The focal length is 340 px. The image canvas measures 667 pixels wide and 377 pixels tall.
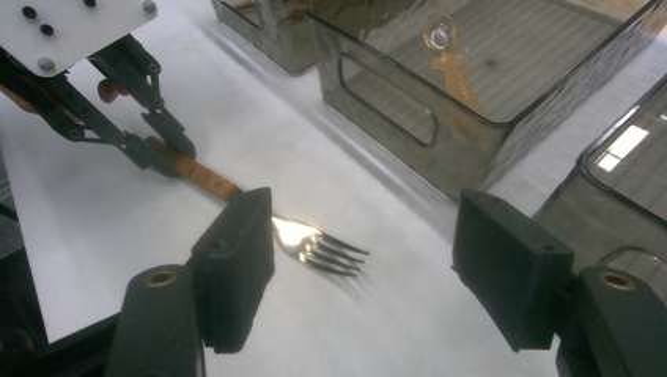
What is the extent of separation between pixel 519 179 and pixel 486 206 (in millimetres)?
165

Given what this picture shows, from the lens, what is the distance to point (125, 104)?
307 millimetres

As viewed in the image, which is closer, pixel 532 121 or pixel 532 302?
pixel 532 302

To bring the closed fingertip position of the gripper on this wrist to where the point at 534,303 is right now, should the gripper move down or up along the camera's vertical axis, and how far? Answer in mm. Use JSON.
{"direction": "down", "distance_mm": 17}

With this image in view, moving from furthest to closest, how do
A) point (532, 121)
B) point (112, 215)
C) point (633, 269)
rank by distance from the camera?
point (112, 215) → point (532, 121) → point (633, 269)

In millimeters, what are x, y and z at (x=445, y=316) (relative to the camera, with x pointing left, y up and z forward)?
(-61, -70, 185)

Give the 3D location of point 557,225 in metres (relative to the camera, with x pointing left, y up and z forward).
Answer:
(-0.108, -0.018, 0.163)

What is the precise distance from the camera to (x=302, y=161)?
25.3 cm

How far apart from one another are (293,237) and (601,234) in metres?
0.16

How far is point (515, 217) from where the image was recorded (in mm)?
81

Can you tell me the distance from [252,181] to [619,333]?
221 millimetres

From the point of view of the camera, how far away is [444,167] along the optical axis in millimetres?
206

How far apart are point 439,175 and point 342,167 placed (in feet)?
0.23

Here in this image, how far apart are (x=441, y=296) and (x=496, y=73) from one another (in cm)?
19.7

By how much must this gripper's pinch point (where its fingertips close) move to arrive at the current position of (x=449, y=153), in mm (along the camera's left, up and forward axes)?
(-57, 27, 81)

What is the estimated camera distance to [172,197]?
0.24 m

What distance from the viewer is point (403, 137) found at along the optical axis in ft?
0.73

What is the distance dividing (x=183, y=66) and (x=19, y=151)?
15.4cm

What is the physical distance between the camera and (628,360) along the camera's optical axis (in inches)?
1.88

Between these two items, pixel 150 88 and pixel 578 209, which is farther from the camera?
pixel 150 88

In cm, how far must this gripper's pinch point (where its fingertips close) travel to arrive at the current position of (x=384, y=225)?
11.0

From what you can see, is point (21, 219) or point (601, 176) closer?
point (601, 176)

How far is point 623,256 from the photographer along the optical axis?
14.2 centimetres

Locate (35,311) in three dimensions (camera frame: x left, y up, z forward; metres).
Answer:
(0.225, -0.094, 0.257)

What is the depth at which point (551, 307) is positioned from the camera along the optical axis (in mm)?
70

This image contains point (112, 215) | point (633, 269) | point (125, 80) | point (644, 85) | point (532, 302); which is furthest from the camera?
point (644, 85)

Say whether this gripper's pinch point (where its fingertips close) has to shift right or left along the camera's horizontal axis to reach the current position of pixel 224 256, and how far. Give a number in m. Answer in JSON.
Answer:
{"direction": "left", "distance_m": 0.030}
